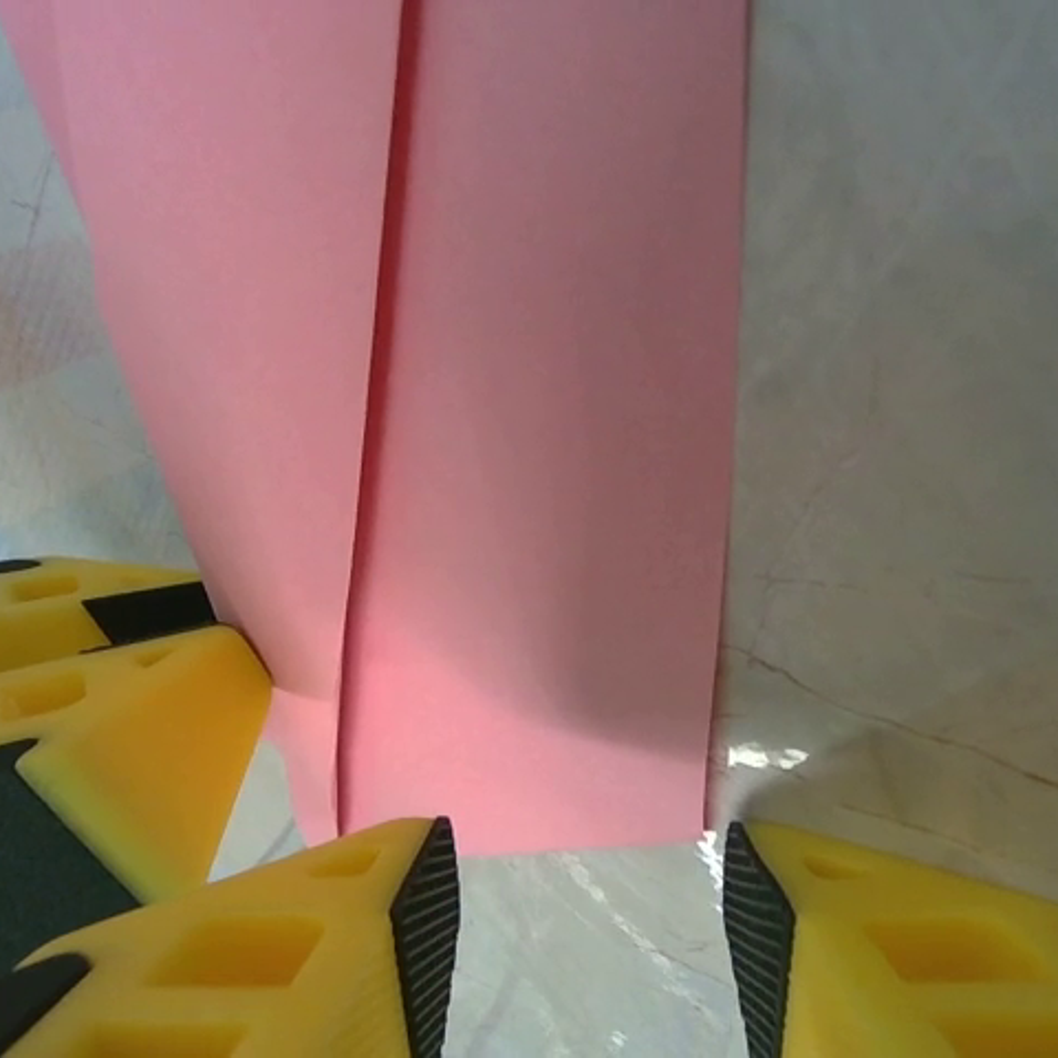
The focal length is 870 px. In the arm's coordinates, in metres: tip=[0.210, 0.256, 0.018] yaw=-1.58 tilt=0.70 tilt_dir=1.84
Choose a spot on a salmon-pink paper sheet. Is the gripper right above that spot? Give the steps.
Salmon-pink paper sheet: pixel (419, 243)
Going straight down, the gripper lands at: (649, 795)
Offset right in the picture ≈ -0.026 m
Offset up in the picture ≈ 0.059 m
Picture right, in the arm's axes = (cos(yaw), sin(yaw)) = (cos(-1.58), sin(-1.58)) = (-0.009, -1.000)
Picture up, in the arm's axes = (-sin(yaw), cos(yaw)) = (1.000, -0.009)
Move = offset right · picture right + offset up · picture up = -0.026 · (-0.009, -1.000) + 0.059 · (1.000, -0.009) = (0.059, 0.025) m
New position = tip + move = (0.210, 0.256) + (0.059, 0.025) = (0.269, 0.281) m
Length of the move = √(0.059² + 0.025²) = 0.064 m
Lined up (within 0.02 m)? 0.064 ≥ 0.02, so no
